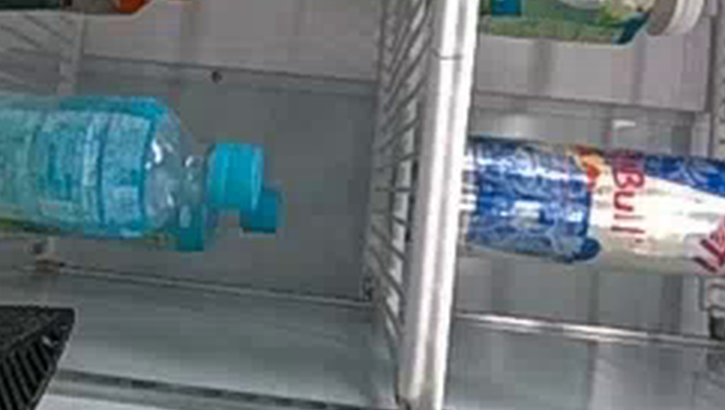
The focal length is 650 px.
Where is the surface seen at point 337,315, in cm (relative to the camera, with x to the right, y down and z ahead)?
(-2.1, 8.1, 49.0)

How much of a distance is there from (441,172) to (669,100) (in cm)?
41.8

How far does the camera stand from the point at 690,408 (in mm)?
349

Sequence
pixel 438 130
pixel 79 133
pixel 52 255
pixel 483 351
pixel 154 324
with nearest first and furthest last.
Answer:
pixel 438 130
pixel 79 133
pixel 154 324
pixel 483 351
pixel 52 255

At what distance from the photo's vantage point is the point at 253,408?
0.259 meters

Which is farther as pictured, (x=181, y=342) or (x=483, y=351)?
(x=483, y=351)

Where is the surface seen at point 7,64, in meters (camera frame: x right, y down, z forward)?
(-0.295, -0.116, 0.504)

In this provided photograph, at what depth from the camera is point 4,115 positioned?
0.267 m

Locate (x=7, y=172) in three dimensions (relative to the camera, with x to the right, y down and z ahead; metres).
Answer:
(-0.150, -0.014, 0.261)

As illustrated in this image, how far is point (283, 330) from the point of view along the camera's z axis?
413 mm

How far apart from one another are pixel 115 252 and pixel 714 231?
1.496 feet

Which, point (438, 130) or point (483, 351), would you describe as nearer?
point (438, 130)

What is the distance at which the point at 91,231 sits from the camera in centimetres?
27.8

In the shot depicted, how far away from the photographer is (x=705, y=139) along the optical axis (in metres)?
0.580

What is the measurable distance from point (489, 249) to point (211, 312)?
0.757ft

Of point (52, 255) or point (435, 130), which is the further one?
point (52, 255)

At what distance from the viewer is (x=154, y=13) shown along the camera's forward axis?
0.553 meters

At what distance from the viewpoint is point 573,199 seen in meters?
0.274

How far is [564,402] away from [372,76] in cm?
32.4

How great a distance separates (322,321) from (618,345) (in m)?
0.228

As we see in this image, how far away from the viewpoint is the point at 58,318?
0.545 ft

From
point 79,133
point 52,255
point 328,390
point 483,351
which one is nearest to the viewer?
point 79,133

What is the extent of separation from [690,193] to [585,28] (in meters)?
0.182
